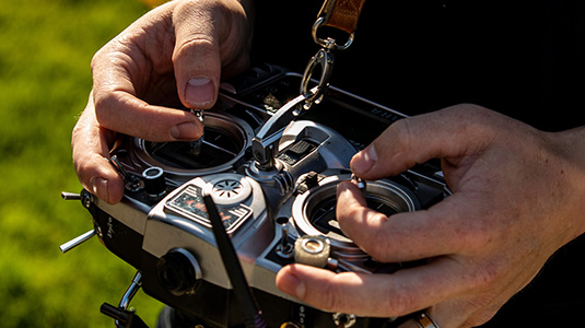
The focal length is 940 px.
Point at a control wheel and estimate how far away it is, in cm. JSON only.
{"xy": [178, 272], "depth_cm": 40.9}
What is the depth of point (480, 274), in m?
0.412
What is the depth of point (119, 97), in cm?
47.9
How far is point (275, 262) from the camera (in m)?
0.408
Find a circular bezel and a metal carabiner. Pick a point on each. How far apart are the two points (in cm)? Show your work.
Circular bezel: pixel (330, 191), depth ~ 45.2 cm
Metal carabiner: pixel (324, 79), depth ~ 48.0 cm
Difference across the image ~ 5.7 cm
Depth difference = 48.0 - 45.2 = 2.8 cm
Distance = sqrt(difference across the image**2 + depth difference**2) = sqrt(5.7**2 + 2.8**2) = 6.4 cm
